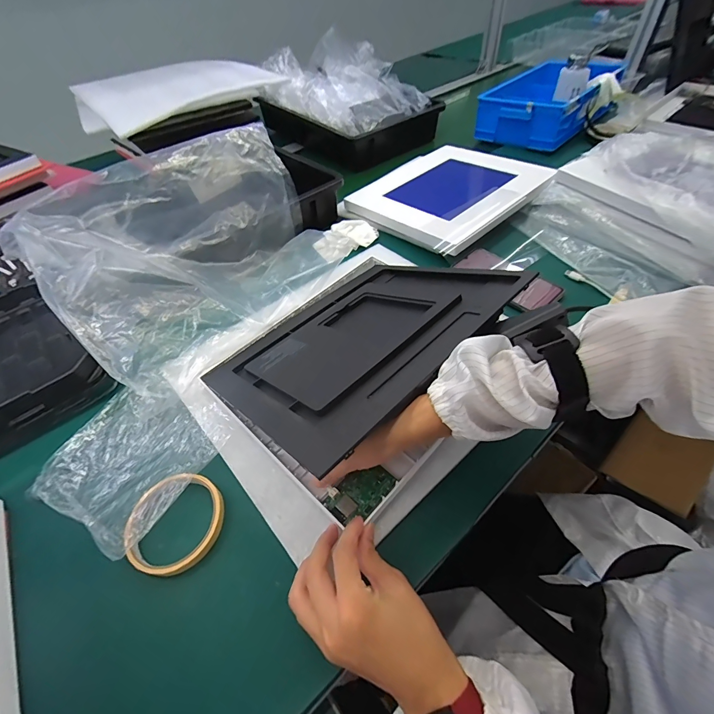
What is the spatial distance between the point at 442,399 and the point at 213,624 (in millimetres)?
270

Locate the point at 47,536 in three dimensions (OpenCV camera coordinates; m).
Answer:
(-0.296, 0.172, 0.346)

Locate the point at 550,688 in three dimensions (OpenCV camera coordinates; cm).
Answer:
(20.1, 34.4, 37.6)

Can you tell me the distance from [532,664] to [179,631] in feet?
1.200

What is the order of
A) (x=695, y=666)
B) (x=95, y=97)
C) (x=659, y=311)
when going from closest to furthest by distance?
1. (x=659, y=311)
2. (x=695, y=666)
3. (x=95, y=97)

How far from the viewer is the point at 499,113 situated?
754 mm

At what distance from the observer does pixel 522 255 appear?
1.799 feet

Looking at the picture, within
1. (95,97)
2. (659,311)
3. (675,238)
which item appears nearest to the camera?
(659,311)

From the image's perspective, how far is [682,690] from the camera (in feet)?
0.908

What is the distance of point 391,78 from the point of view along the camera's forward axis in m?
0.810

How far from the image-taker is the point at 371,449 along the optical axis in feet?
0.948

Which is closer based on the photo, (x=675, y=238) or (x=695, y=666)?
(x=695, y=666)

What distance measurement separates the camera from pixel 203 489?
363mm

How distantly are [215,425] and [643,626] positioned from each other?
460 mm

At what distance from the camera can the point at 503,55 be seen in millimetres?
1120

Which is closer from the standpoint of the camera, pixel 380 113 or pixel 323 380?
pixel 323 380

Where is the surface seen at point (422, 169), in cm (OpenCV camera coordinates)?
(14.4, -41.4, 80.1)

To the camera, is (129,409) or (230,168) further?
(230,168)

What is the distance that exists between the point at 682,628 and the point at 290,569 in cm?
31.6

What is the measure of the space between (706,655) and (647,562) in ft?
0.573

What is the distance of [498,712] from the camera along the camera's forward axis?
0.243 metres

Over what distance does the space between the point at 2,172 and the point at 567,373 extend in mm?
975

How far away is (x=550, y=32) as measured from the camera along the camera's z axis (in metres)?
1.097
